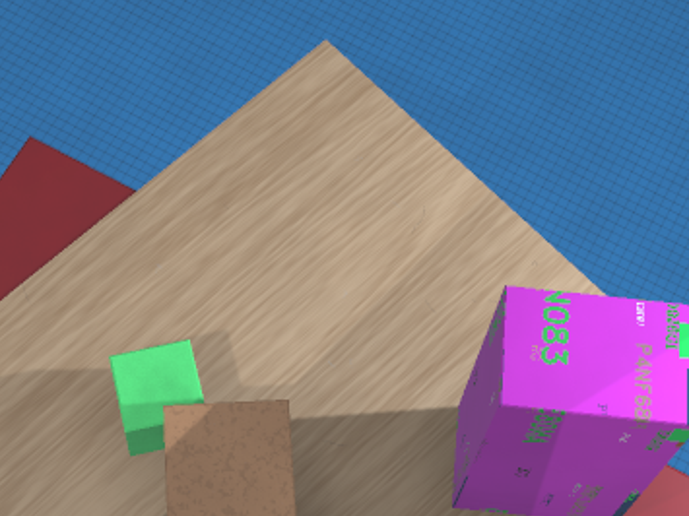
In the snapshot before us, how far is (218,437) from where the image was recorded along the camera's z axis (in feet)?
2.643

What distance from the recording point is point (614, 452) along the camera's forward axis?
2.535 feet

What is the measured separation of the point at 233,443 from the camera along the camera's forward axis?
2.641 feet

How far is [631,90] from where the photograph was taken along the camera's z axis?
204.9 centimetres

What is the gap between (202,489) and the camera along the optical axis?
0.794 m
